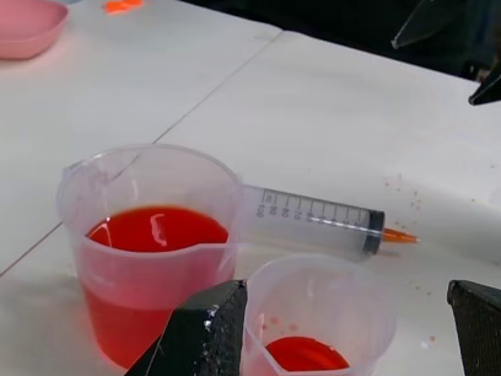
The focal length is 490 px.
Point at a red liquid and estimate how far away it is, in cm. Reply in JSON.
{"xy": [154, 229], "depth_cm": 29.8}
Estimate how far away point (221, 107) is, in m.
0.539
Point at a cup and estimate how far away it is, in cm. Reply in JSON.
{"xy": [316, 305], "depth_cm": 28.1}
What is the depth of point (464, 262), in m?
0.412
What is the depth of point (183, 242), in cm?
29.8
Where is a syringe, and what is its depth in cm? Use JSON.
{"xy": [337, 226], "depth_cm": 37.6}
